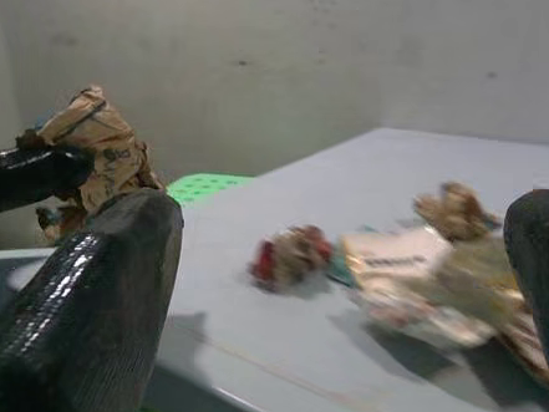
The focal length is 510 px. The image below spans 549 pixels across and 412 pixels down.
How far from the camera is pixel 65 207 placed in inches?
12.20

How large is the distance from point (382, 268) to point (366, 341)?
8.5cm

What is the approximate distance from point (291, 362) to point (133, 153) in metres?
0.168

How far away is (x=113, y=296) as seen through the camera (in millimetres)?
70

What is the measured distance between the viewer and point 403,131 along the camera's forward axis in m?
0.962

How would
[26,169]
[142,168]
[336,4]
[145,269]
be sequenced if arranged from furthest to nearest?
1. [336,4]
2. [142,168]
3. [26,169]
4. [145,269]

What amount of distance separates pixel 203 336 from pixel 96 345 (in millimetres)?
308

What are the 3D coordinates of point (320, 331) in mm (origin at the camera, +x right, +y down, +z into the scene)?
(32, 89, 361)

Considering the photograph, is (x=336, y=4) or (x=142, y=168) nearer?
(x=142, y=168)

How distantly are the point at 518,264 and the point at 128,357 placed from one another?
7.1 centimetres

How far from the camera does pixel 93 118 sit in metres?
0.301

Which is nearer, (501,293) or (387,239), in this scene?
(501,293)

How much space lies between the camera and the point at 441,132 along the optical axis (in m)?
0.938

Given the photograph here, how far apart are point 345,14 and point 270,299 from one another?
74.2cm

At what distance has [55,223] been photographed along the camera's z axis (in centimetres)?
31.1

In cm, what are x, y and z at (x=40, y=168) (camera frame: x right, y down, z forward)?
(-12.9, -2.1, 28.5)

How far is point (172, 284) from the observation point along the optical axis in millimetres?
101

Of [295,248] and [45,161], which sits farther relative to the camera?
[295,248]

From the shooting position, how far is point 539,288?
8.5 cm

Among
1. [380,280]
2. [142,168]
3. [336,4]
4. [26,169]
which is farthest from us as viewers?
[336,4]

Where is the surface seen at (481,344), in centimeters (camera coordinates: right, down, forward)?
(14.0, 9.4, 33.6)

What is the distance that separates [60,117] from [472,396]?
0.951 feet

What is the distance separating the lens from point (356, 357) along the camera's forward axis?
0.333m
